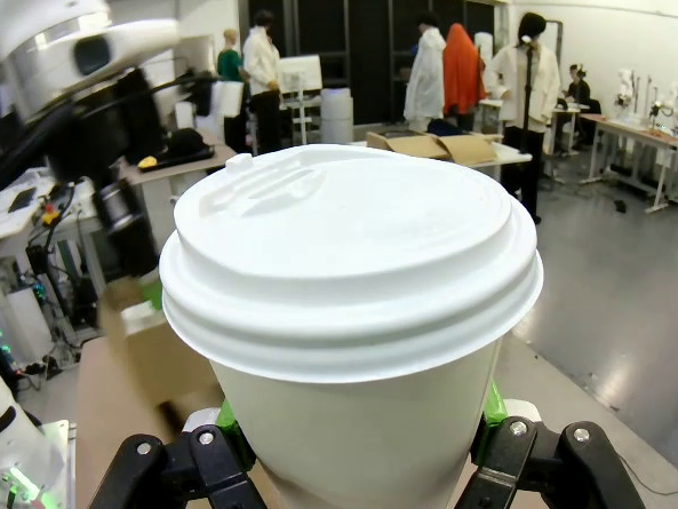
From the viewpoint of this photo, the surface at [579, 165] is 4.765 metres away.
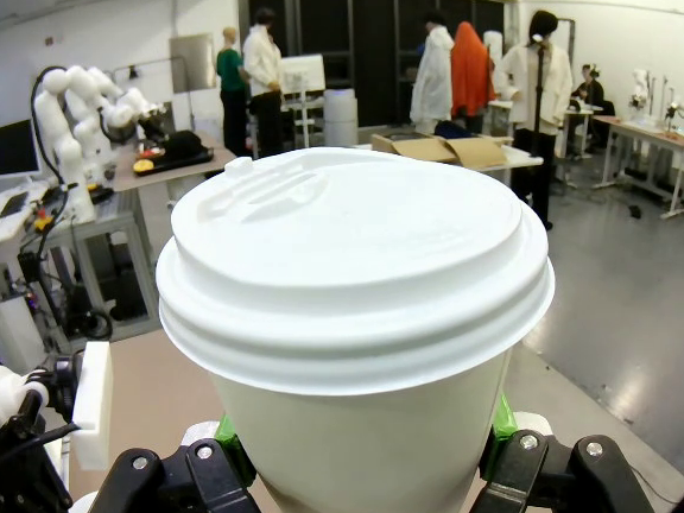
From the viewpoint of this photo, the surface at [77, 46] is 4.585 metres away.
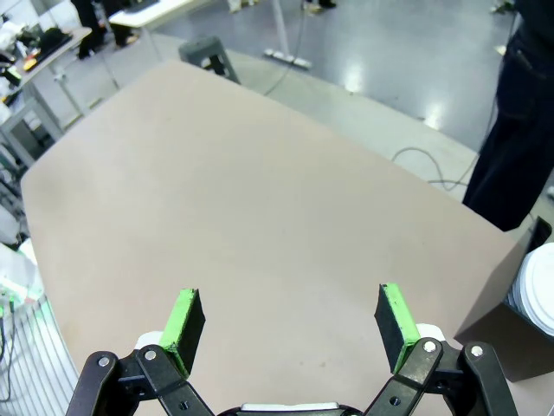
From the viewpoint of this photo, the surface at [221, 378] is 0.357 metres away.
